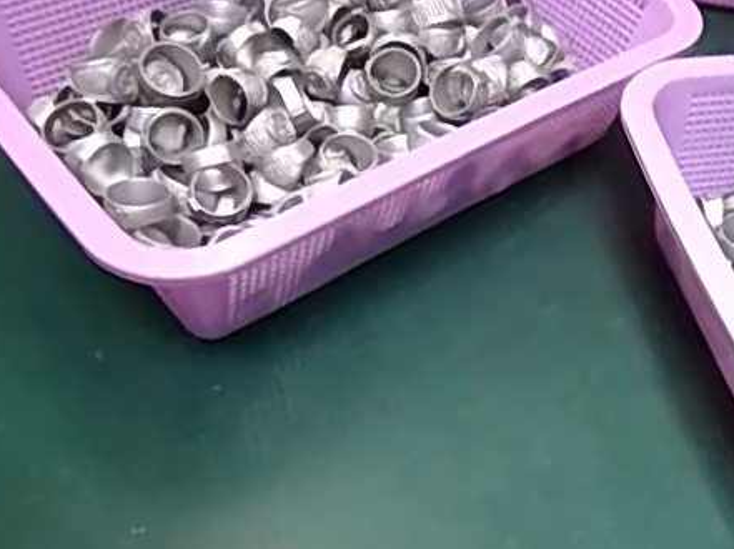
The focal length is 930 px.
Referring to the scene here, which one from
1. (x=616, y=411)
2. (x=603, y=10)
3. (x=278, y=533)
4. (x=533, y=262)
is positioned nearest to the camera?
(x=278, y=533)

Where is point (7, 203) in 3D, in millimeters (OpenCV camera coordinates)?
(-160, -32, 442)

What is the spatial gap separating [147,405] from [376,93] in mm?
181

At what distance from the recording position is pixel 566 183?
18.23 inches

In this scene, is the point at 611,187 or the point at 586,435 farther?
the point at 611,187

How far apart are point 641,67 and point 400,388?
175 mm

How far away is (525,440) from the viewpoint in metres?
0.369

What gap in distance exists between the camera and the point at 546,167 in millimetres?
463

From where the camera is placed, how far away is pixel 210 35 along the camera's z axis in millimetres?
435

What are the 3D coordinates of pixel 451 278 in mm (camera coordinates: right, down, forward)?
(39, 2, 420)

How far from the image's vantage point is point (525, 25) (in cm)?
45.6

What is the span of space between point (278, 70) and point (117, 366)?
15.0 cm

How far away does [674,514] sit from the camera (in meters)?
0.346

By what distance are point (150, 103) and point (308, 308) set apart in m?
0.113

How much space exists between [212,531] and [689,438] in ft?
0.626

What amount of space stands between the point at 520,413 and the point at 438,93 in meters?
0.156

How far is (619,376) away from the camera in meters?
0.387

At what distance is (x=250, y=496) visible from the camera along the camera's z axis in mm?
348

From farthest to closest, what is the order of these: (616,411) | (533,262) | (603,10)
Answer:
(603,10)
(533,262)
(616,411)

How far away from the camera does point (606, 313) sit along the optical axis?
408mm

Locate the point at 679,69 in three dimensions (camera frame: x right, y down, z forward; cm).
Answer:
(13.9, -9.1, 40.1)

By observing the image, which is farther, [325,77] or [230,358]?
[325,77]
